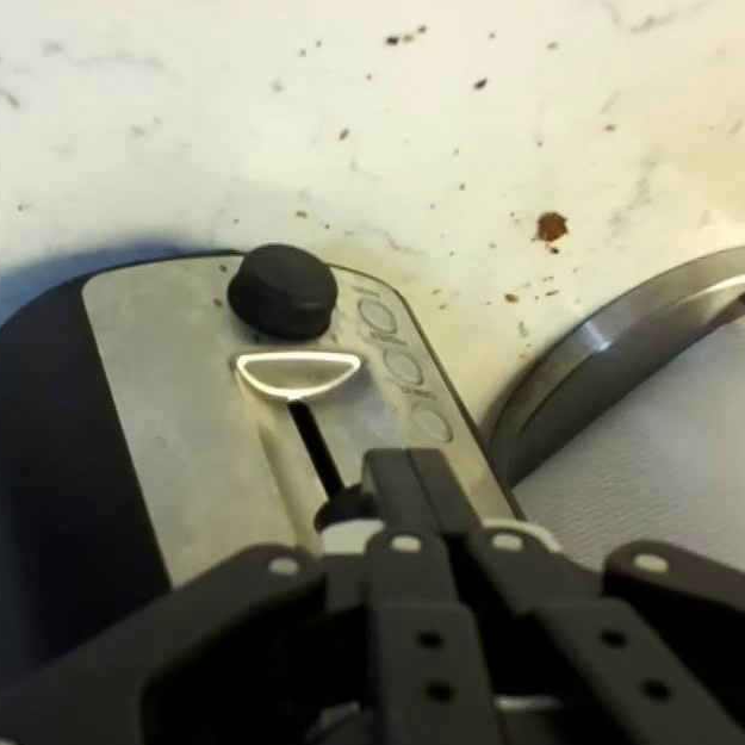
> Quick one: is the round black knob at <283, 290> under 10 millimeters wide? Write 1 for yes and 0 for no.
0
